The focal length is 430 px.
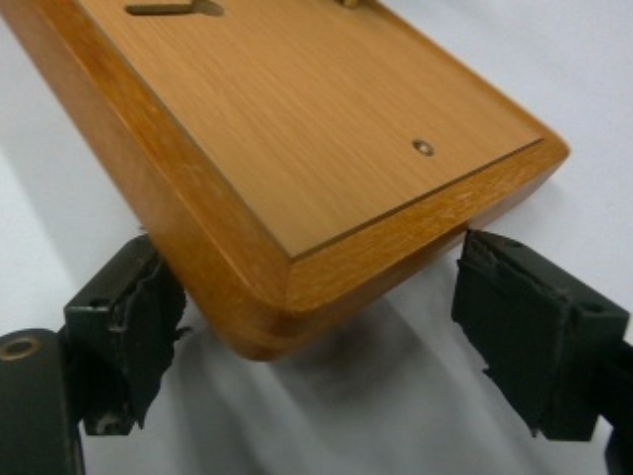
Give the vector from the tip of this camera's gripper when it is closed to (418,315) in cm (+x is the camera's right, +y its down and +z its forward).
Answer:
(2.9, 1.5, 0.7)

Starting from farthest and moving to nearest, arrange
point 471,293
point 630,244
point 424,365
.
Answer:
point 630,244 → point 424,365 → point 471,293

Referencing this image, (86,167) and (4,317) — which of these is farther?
(86,167)

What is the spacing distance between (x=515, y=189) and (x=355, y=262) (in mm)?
48

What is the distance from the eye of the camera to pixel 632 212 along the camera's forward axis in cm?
15.2

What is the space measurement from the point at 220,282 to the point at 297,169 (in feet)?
0.09

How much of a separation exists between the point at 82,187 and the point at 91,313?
0.08 metres

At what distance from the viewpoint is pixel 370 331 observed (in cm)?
11.6

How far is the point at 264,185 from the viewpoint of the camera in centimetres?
7.4

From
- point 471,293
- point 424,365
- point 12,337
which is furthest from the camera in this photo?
point 424,365

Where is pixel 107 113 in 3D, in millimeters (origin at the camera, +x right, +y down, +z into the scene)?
(-38, -22, 74)

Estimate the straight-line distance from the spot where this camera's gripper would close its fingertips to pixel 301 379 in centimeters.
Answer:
2.9

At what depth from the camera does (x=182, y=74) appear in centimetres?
8.4

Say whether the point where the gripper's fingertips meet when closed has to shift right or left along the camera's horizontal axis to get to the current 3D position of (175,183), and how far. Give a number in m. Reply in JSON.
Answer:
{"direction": "left", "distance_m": 0.021}

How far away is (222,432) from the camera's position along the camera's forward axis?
9.6cm

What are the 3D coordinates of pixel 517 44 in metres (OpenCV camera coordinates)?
(0.087, -0.084, 0.195)

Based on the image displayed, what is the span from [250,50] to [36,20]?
0.05 meters

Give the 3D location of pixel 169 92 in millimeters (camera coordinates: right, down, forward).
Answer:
(-28, -28, 80)

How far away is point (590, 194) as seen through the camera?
0.503 ft

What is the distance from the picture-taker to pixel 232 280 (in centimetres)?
6.2

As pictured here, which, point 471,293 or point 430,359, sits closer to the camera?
point 471,293

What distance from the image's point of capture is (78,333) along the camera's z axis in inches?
2.36

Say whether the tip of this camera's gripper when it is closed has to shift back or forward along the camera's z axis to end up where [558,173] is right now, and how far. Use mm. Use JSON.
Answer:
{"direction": "forward", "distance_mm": 44}

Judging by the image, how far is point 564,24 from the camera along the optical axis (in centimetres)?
20.9

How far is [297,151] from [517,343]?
2.04 inches

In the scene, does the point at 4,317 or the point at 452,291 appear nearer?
the point at 4,317

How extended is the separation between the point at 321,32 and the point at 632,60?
0.16 metres
